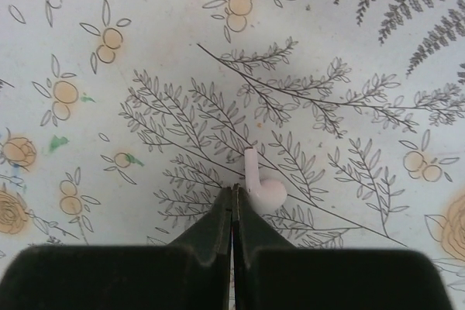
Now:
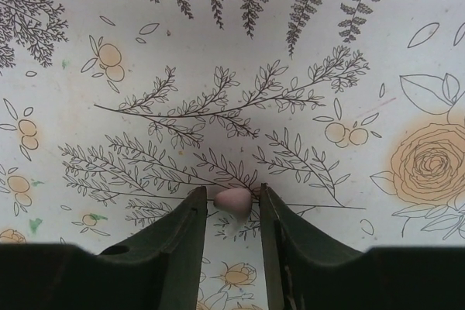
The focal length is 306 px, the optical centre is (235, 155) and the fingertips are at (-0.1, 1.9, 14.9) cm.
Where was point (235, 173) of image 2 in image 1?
[302, 166]
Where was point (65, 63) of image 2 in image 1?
out of view
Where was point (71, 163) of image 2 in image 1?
[138, 93]
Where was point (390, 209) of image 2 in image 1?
[429, 255]
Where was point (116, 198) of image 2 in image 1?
[166, 147]
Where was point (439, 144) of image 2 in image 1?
out of view
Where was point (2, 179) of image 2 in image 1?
[50, 80]
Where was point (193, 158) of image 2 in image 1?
[269, 135]
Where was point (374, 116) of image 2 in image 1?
[454, 159]
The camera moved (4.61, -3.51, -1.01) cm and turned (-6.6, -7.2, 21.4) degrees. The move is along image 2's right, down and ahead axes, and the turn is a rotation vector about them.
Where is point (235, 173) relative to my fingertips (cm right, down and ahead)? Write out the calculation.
Match in image 1: (302, 166)
Lens distortion: small
Corrected for the turn = (302, 166) rotated by (6.6, 7.2, -21.4) degrees = (336, 98)
Parallax in x = 336 - 235 = 101 px
Pixels from centre = 336 - 235 = 101 px
Depth = (focal length × move right - pixels from centre × move ahead) / parallax = (306 × 4.61 - 101 × (-1.01)) / 101 = (1410.66 - (-102.01)) / 101 = 1512.67 / 101 = 15.0 cm
Right of the camera = (x - centre x) × depth / focal length = (235 - 235) × 15.0 / 306 = 0.0 cm
Down from the camera = (y - centre y) × depth / focal length = (173 - 155) × 15.0 / 306 = 0.9 cm
Offset = (right, down, depth) - fingertips = (0.0, 0.9, 15.0) - (-0.1, 1.9, 14.9) = (0.1, -1.0, 0.1) cm
If I closed now, would that point be between the fingertips? maybe
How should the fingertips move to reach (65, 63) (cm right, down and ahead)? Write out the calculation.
Match in image 1: out of view, so can't triangulate
Depth ≈ 13.6 cm
Right of the camera ≈ -7.7 cm
Down from the camera ≈ -4.2 cm
Offset = (right, down, depth) - fingertips = (-7.7, -4.2, 13.6) - (-0.1, 1.9, 14.9) = (-7.6, -6.1, -1.3) cm
If I closed now, would that point be between the fingertips? no
